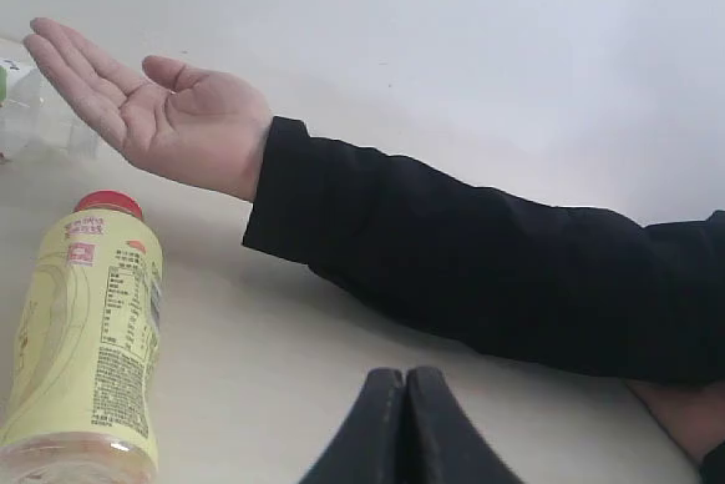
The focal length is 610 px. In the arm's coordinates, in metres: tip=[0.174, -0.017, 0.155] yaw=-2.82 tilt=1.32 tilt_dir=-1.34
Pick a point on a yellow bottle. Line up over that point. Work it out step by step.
Yellow bottle: pixel (87, 341)
Where the gripper would land: below the image
Error right in the image ≈ -0.092 m
Error up in the image ≈ 0.115 m
Image right, in the arm's axes = (cos(yaw), sin(yaw)) = (cos(-2.82), sin(-2.82)) = (-0.949, -0.316)
Image up, in the arm's axes = (-sin(yaw), cos(yaw)) = (0.316, -0.949)
Move = error right × image right + error up × image up = -0.092 × (-0.949, -0.316) + 0.115 × (0.316, -0.949) = (0.124, -0.080) m
Goal = tip + move = (0.174, -0.017) + (0.124, -0.080) = (0.298, -0.097) m
Distance to move = √(0.124² + (-0.080)²) = 0.148 m
Already lined up (within 0.02 m)? 0.148 ≥ 0.02, so no
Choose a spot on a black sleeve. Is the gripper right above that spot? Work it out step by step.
Black sleeve: pixel (498, 267)
Where the gripper would land: below the image
Error right in the image ≈ 0.110 m
Error up in the image ≈ 0.226 m
Image right, in the arm's axes = (cos(yaw), sin(yaw)) = (cos(-2.82), sin(-2.82)) = (-0.949, -0.316)
Image up, in the arm's axes = (-sin(yaw), cos(yaw)) = (0.316, -0.949)
Move = error right × image right + error up × image up = 0.110 × (-0.949, -0.316) + 0.226 × (0.316, -0.949) = (-0.033, -0.249) m
Goal = tip + move = (0.174, -0.017) + (-0.033, -0.249) = (0.141, -0.266) m
Distance to move = √((-0.033)² + (-0.249)²) = 0.251 m
Lined up (within 0.02 m)? 0.251 ≥ 0.02, so no
